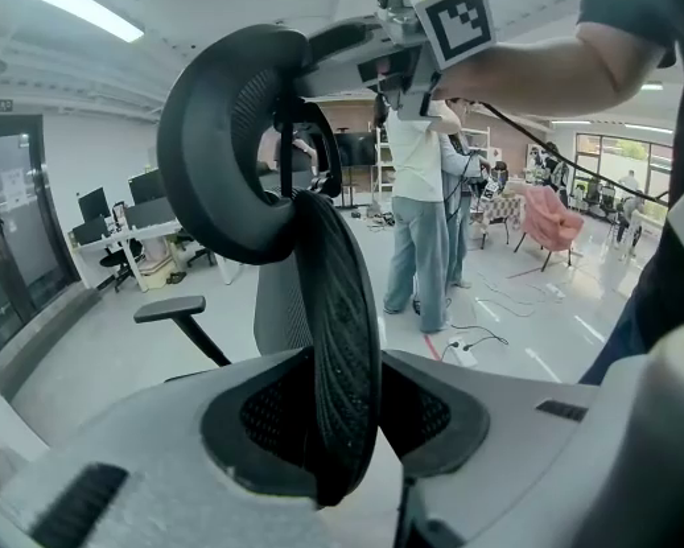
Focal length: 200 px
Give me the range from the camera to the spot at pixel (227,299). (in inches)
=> 70.3 inches.
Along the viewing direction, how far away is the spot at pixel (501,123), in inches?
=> 135.5 inches.
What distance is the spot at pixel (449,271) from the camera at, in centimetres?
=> 128.0 centimetres.
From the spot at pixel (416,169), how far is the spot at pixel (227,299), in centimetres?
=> 190.8 centimetres.
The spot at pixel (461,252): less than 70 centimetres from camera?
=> No.
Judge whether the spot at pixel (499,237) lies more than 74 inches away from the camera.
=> Yes.
